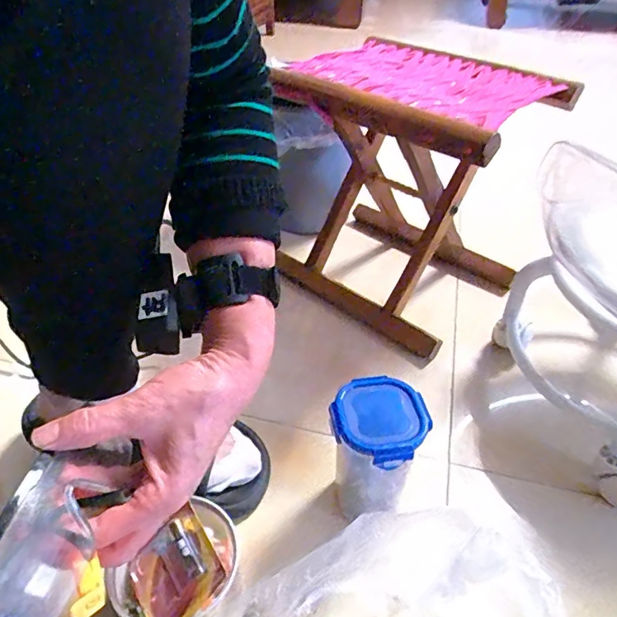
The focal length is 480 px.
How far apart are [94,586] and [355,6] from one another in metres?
2.677

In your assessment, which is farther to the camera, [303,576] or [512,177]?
[512,177]

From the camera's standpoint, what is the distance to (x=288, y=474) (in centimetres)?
53.4

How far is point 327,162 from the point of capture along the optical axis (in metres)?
0.767

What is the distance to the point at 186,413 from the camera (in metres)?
0.284

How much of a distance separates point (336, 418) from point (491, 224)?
0.688m

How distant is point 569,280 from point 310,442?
0.328 metres

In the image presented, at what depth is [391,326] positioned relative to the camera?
69.9 centimetres

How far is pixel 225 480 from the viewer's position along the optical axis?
0.481m

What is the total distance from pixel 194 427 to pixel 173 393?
0.077 ft

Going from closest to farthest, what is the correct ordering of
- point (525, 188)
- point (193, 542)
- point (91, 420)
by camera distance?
point (91, 420), point (193, 542), point (525, 188)

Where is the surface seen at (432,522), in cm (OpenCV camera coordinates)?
(8.8, 15.2, 34.4)

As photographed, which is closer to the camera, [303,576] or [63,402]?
[303,576]

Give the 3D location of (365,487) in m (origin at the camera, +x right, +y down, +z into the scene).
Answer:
(0.052, 0.166, 0.447)

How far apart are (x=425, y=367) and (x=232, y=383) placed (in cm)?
41.7

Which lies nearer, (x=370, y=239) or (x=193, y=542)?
(x=193, y=542)

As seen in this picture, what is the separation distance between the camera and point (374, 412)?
0.422 metres

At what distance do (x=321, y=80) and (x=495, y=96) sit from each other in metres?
0.211

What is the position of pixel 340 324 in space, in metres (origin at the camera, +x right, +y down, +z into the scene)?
(0.050, 0.025, 0.764)

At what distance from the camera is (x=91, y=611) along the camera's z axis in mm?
256

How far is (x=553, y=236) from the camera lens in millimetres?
521

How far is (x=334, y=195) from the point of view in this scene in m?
0.764

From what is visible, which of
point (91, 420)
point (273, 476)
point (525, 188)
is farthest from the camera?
point (525, 188)
